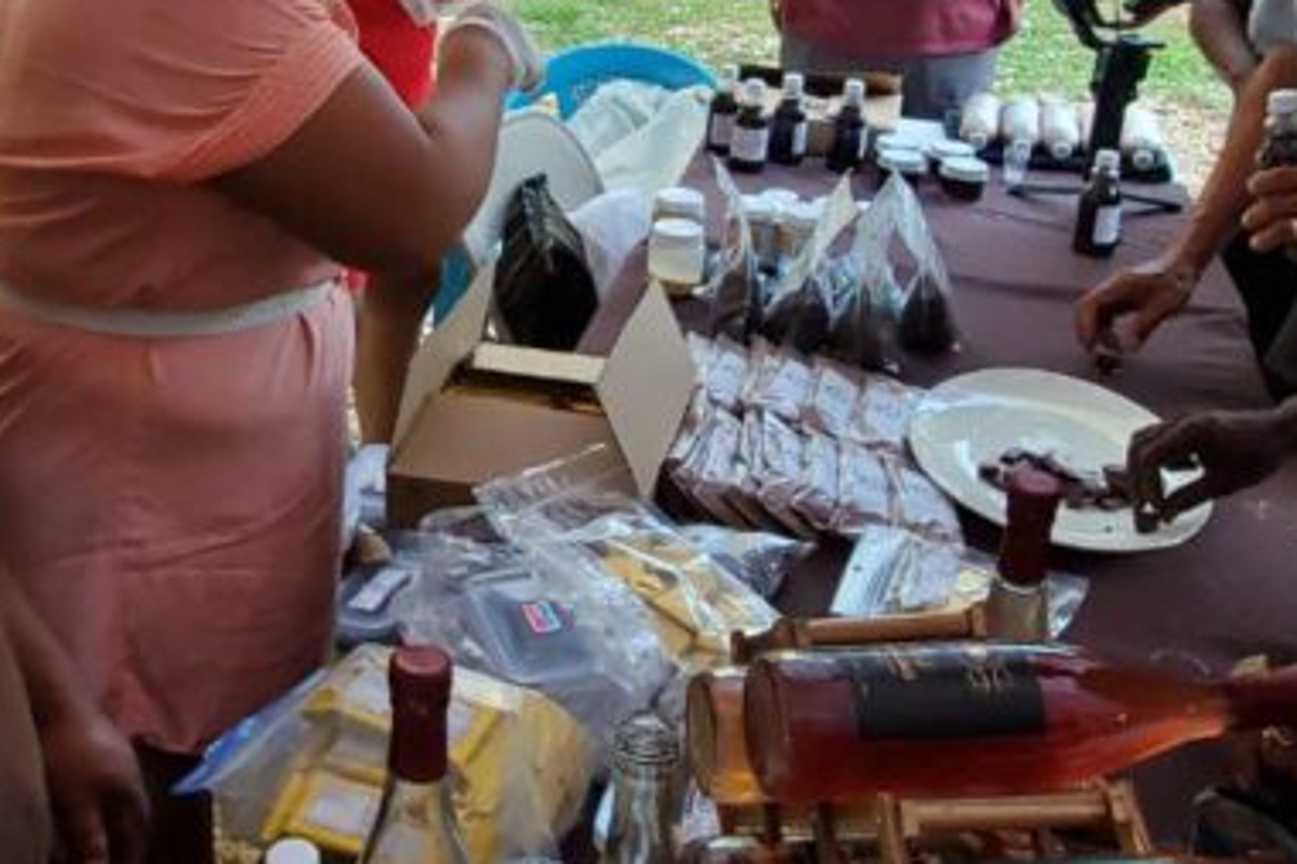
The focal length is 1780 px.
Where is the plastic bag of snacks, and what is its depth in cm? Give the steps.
Location: (349, 773)
Opposite edges: (203, 756), (588, 787)
Size in the image = √((588 − 203)² + (787 − 756)²) = 386 px
True size ≈ 22.1 cm
Distance from the camera = focal length × true size / size in the image = 1780 × 22.1 / 386 = 101.9 cm
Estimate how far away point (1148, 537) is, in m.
1.349
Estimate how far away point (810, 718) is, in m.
0.866
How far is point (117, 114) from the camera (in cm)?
124.7
